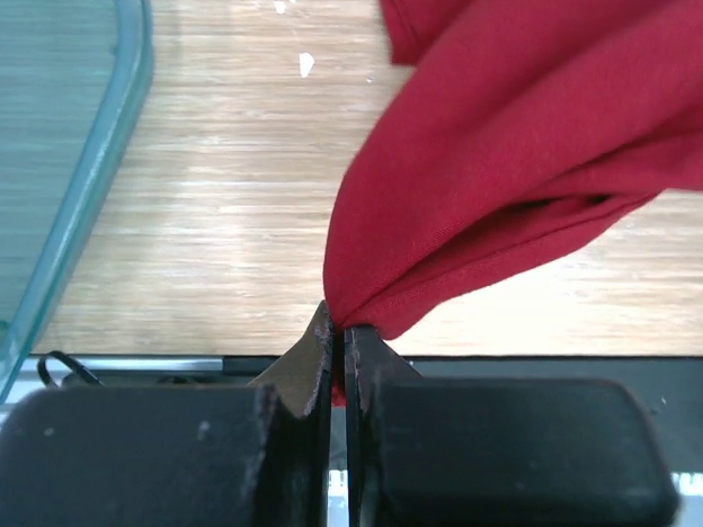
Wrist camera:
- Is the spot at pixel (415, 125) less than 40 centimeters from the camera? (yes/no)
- yes
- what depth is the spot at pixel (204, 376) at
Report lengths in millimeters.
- The depth is 363 millimeters.
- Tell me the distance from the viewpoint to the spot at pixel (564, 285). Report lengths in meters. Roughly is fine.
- Somewhere near 0.35 meters.
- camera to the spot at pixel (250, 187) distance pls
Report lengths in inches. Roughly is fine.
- Roughly 13 inches from the viewpoint.
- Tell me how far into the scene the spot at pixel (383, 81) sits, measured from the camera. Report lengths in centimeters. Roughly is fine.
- Close to 32 centimeters.
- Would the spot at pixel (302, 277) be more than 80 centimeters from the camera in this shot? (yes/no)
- no
